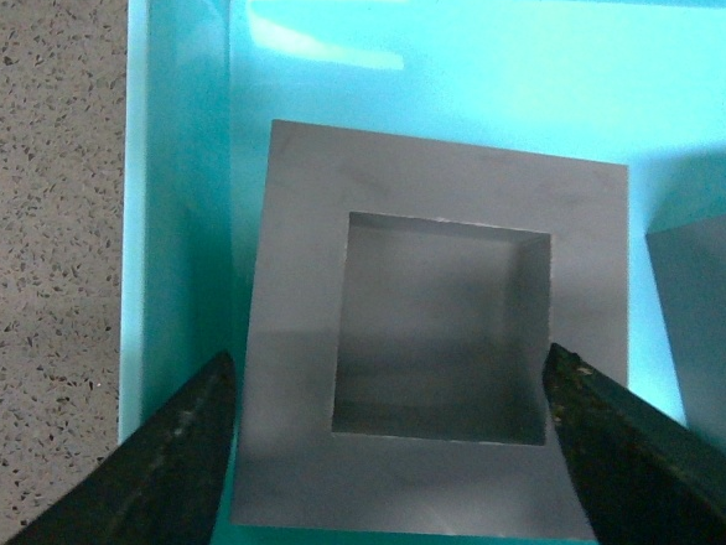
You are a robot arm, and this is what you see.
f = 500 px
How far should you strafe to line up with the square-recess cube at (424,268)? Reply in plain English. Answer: For the fingers to line up with the square-recess cube at (424,268), the hand should shift 0.5 in to the right.
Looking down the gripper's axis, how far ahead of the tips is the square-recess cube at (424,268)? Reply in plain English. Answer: The approach depth from the fingertips to the square-recess cube at (424,268) is about 1.0 in.
